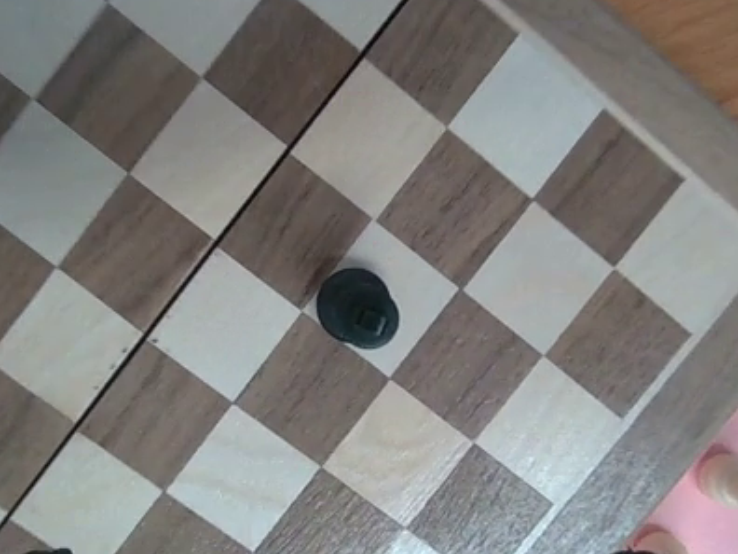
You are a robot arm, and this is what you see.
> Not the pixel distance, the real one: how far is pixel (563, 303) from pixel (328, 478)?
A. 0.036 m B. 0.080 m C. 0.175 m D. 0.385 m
B.
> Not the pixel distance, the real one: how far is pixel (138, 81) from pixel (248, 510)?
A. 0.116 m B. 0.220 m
A.
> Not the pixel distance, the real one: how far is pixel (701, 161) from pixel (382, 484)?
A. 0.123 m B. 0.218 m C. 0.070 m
A.
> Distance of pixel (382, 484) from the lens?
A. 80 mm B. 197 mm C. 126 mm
B.
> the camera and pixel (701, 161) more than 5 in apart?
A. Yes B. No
A.
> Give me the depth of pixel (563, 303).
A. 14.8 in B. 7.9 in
B.
